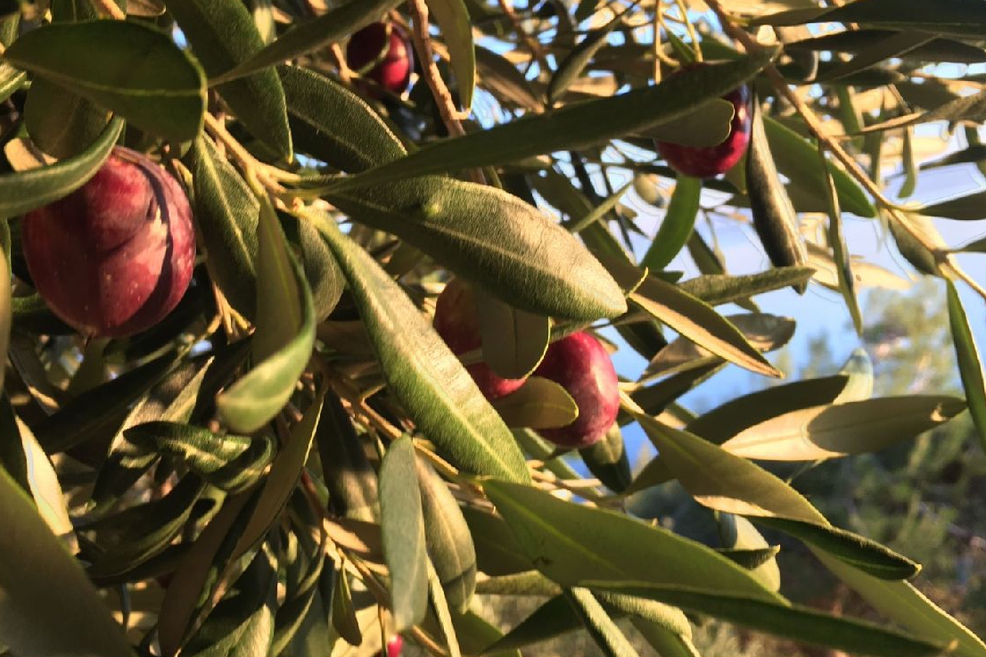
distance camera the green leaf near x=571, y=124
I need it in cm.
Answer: 14.1
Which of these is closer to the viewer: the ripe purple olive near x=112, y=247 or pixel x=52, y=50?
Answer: pixel x=52, y=50
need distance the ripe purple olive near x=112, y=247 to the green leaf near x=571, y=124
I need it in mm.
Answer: 65
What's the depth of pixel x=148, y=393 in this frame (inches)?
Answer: 8.2
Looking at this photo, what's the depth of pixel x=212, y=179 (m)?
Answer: 0.165
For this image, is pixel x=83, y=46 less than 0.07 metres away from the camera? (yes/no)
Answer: no
